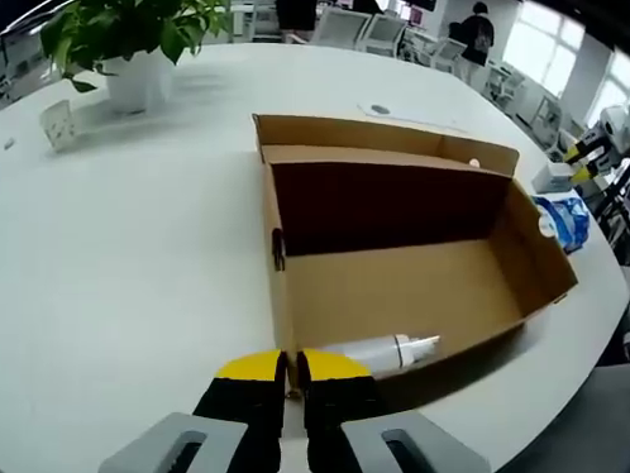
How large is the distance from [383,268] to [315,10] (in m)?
2.788

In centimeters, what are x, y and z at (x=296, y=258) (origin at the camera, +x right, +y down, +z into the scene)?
(-1.7, 2.0, 24.6)

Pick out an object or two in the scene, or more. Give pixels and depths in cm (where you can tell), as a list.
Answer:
- white bottle [386, 350]: 17.7 cm
- small white cup [58, 124]
- potted plant [139, 20]
- pack [564, 220]
- brown shoe box [411, 273]: 25.5 cm

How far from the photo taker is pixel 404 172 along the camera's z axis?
22.0 centimetres

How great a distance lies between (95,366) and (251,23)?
3.156 meters

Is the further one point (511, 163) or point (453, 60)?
point (453, 60)

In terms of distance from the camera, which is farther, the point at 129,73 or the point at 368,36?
the point at 368,36

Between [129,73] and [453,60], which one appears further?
[453,60]

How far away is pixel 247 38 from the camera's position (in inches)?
94.30

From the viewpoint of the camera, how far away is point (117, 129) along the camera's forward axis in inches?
13.72

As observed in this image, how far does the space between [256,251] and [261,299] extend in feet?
0.163

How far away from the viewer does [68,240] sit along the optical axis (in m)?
0.209

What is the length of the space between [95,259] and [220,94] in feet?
1.304

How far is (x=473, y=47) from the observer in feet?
7.432

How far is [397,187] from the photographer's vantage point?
0.763ft

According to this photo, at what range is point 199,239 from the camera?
24.3 centimetres

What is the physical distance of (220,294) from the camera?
21.3cm

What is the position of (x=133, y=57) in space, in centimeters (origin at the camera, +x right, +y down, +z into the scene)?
(-28.9, -29.4, 28.5)
